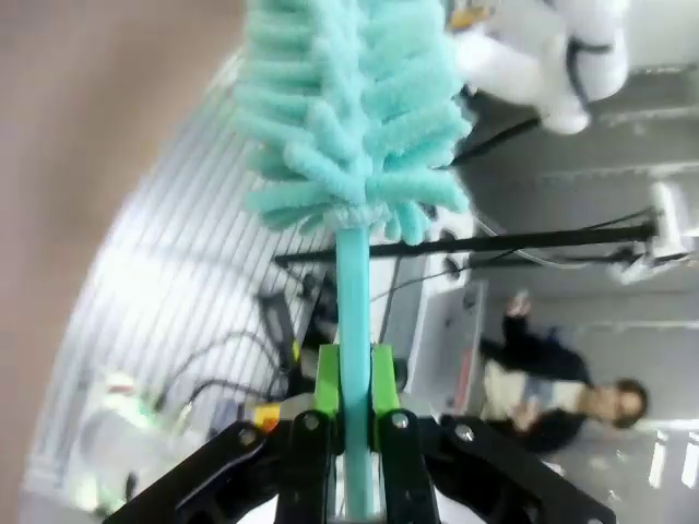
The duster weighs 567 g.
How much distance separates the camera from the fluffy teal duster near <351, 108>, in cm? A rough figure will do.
10 centimetres
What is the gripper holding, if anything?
A fluffy teal duster
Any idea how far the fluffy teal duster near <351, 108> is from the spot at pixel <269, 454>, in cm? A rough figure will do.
9 centimetres
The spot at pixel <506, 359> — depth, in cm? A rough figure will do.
160 centimetres
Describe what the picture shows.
A gripper with green pads holds up a fluffy item in a cluttered indoor workspace, with cables, equipment and a person in the background.
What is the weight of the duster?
The duster weighs 567 g.
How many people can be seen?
One person
